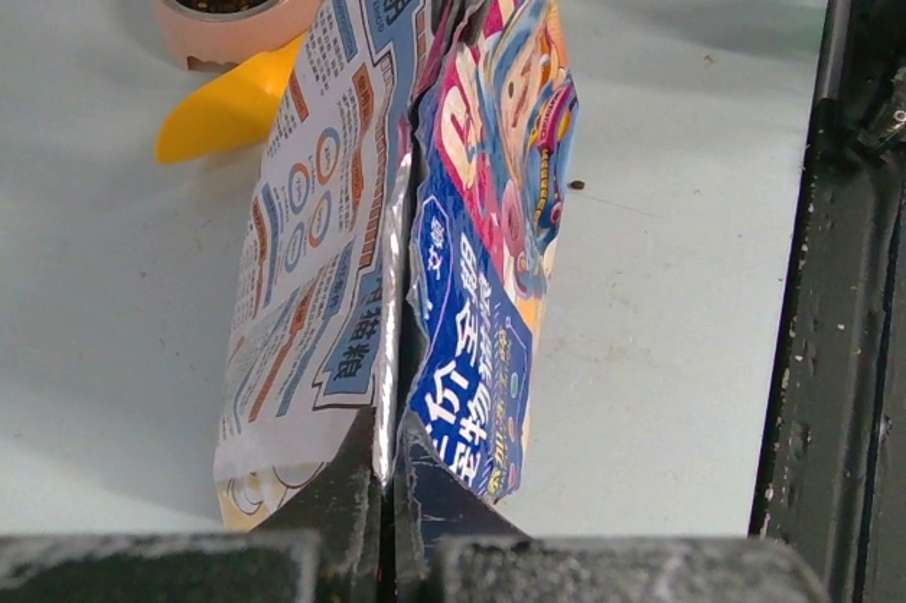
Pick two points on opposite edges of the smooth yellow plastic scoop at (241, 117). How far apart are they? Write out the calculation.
Real size: about 5.1 cm
Edges: (218, 78), (255, 141)
Apparent size = sqrt((255 - 218)^2 + (141 - 78)^2) = 73 px
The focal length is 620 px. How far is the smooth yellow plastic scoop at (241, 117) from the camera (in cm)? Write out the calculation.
Distance = focal length * real size / apparent size = 620 * 5.1 / 73 = 43.3 cm
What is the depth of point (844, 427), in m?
0.40
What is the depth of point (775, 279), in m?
0.44
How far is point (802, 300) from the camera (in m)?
0.43
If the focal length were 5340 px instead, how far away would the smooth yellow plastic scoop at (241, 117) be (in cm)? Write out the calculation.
Distance = focal length * real size / apparent size = 5340 * 5.1 / 73 = 373.1 cm
